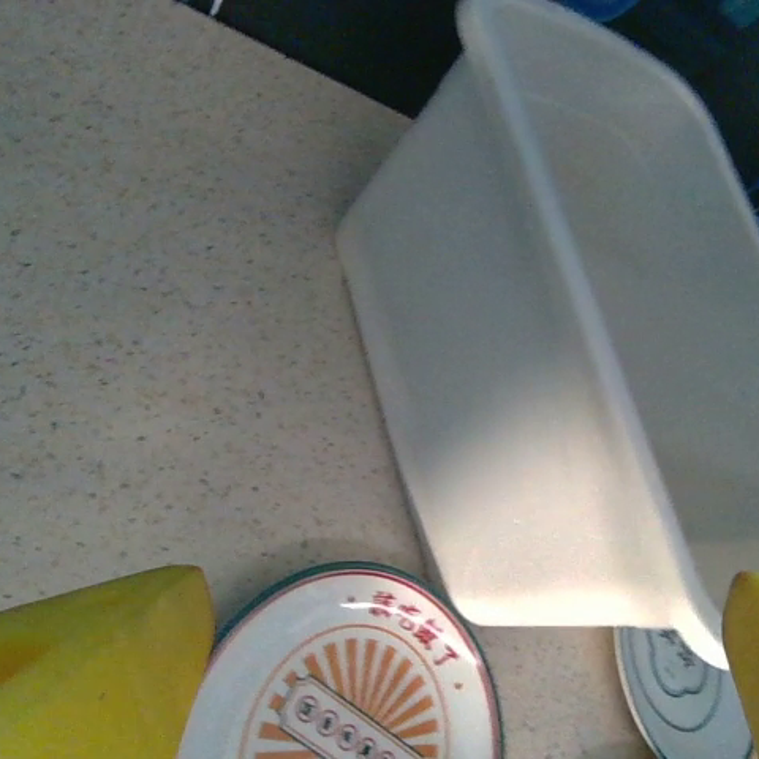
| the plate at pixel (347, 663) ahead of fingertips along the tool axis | 0.141 m |
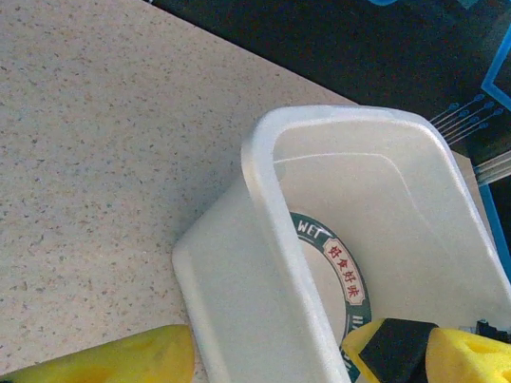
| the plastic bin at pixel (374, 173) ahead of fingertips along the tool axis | 0.278 m |
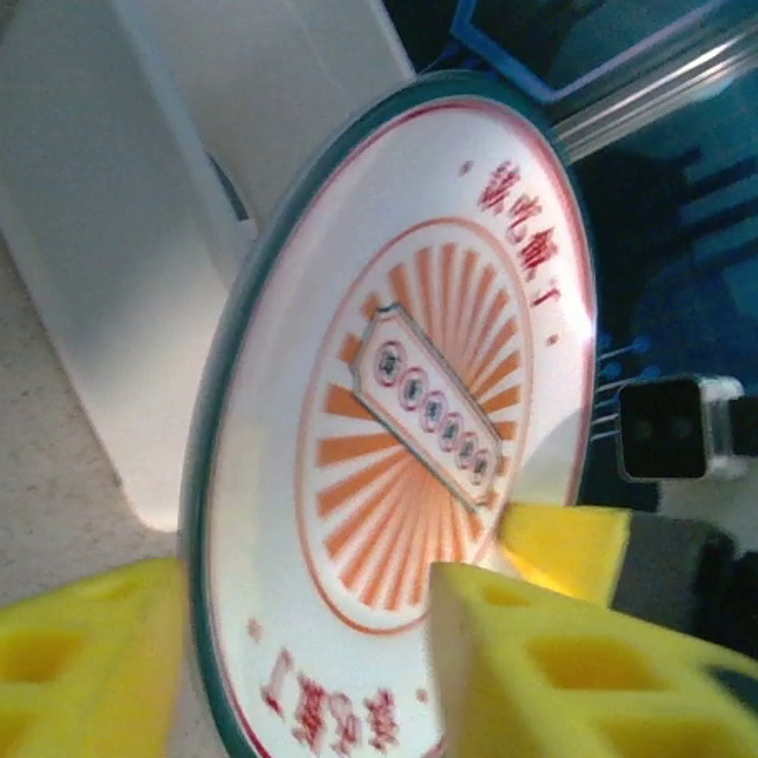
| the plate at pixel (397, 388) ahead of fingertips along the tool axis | 0.074 m |
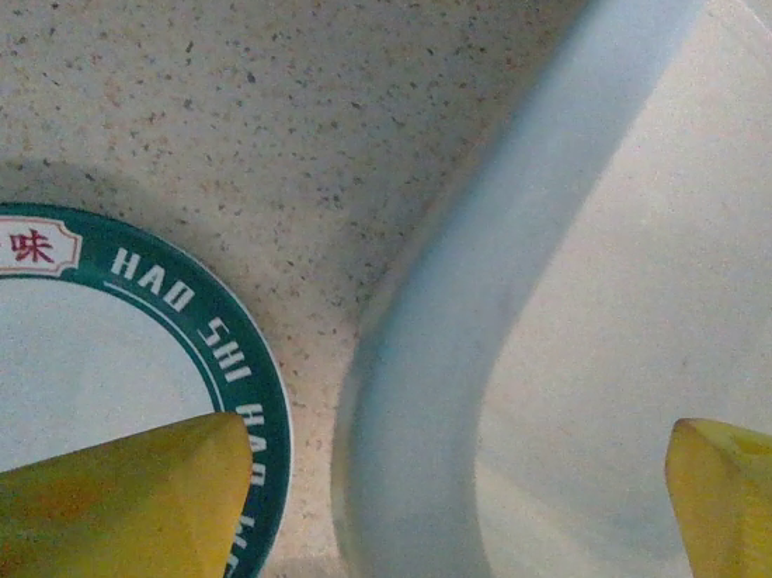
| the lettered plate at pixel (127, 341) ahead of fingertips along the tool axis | 0.093 m |
